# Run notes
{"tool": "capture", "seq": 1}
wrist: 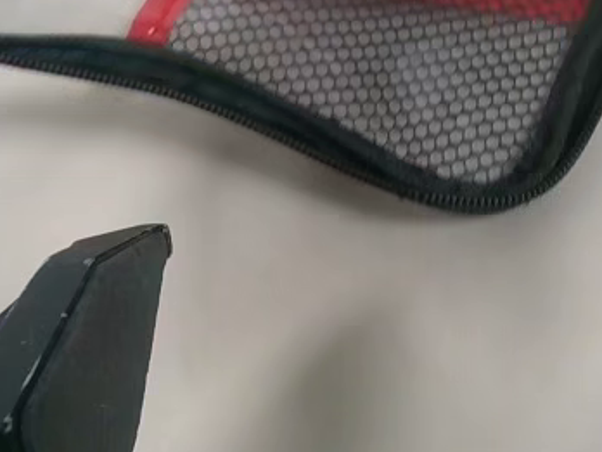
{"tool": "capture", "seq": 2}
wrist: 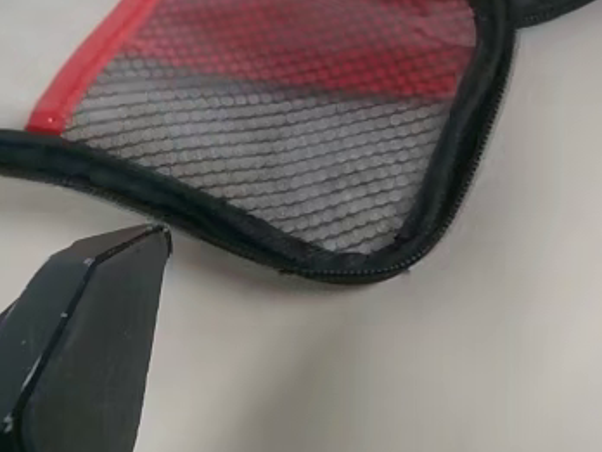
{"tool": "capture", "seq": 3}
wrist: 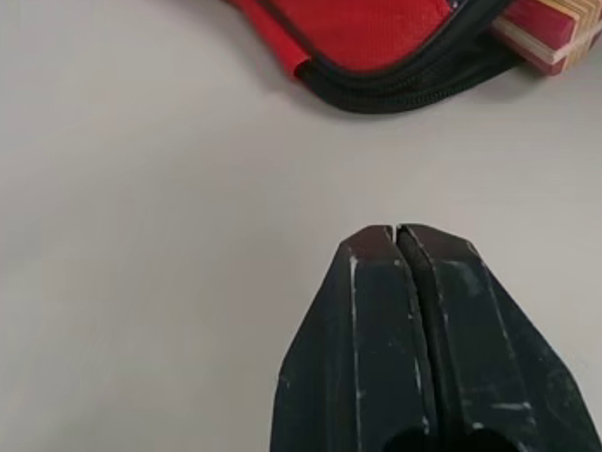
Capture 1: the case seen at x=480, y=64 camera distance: 16.0 cm.
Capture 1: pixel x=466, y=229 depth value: 14.8 cm.
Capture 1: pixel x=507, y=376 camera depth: 13.2 cm.
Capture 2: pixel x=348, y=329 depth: 15.4 cm.
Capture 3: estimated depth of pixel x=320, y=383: 6.7 cm.
